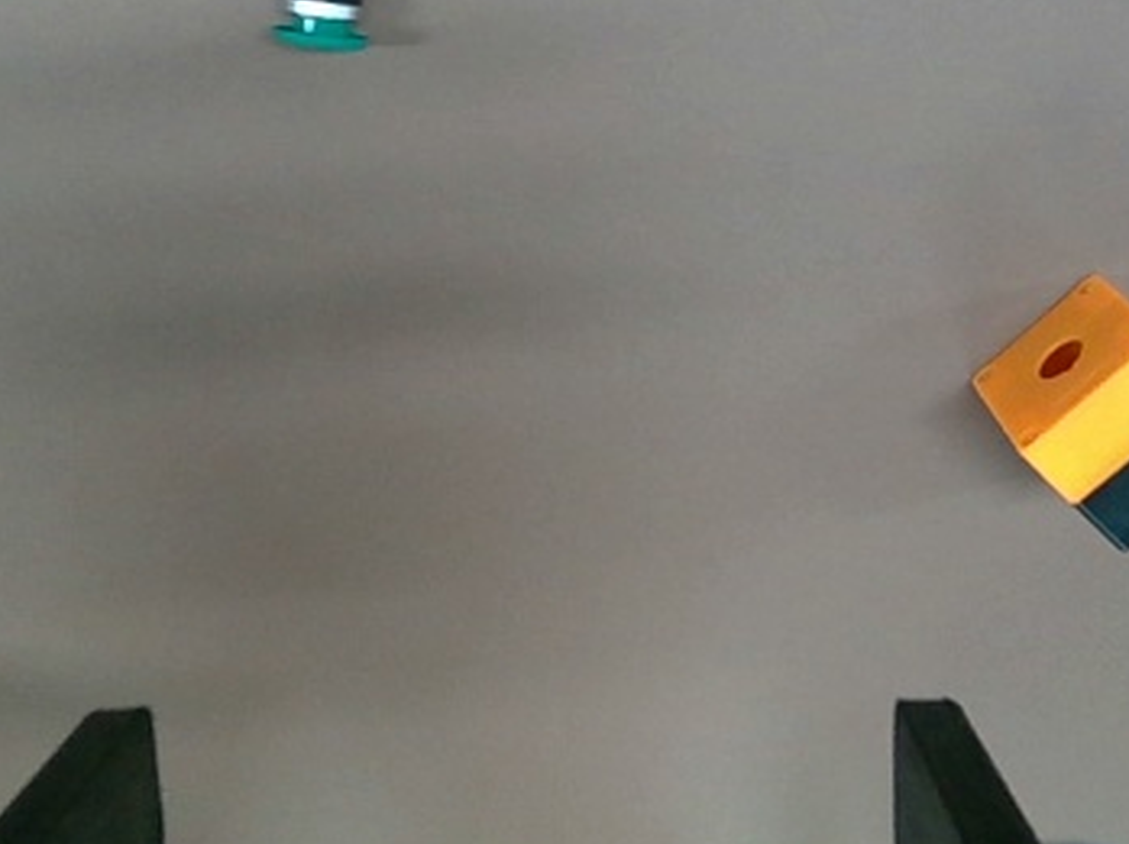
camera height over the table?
0.514m
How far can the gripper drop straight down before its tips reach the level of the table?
0.377m
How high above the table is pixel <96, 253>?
0.000m
